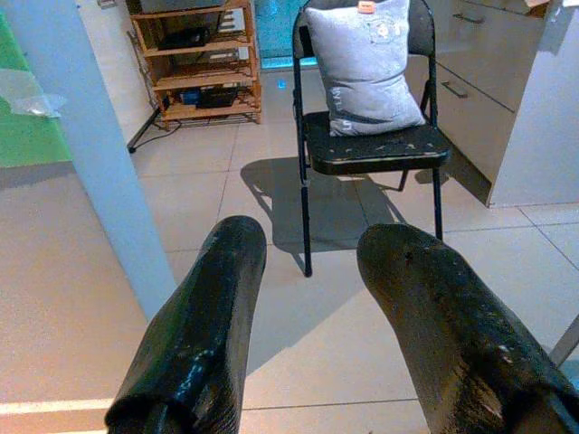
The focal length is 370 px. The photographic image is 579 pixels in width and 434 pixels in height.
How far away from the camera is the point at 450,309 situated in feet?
0.21

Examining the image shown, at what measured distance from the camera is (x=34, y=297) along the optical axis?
535mm

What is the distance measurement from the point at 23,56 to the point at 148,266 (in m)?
0.35

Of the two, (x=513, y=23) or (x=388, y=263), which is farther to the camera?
(x=513, y=23)

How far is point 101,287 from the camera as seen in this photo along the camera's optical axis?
0.53 metres

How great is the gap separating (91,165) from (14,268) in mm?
193

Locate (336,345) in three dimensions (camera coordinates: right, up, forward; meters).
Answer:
(0.110, -0.313, 0.876)

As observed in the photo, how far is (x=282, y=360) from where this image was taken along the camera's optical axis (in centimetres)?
85.8

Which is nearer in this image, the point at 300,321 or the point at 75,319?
the point at 75,319

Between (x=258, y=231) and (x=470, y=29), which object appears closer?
(x=258, y=231)

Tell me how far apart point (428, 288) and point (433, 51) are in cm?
110.3

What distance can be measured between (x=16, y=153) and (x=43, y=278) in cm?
19.9

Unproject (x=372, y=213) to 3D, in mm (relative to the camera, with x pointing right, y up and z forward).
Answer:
(276, 1, 1251)

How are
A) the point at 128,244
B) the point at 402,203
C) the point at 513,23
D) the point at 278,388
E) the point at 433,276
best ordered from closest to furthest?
the point at 433,276 → the point at 128,244 → the point at 278,388 → the point at 513,23 → the point at 402,203

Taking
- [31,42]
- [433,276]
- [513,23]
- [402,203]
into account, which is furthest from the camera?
[402,203]

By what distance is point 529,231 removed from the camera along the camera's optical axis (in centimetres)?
112.0

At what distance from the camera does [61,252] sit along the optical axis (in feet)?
1.61

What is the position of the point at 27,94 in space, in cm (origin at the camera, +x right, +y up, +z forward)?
(-26.6, 12.1, 37.0)

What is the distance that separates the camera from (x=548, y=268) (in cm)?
100.3

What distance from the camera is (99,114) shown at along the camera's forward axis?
19.32 inches

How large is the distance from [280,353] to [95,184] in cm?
59.2

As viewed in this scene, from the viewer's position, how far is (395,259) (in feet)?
0.27

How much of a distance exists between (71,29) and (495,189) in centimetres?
120.2
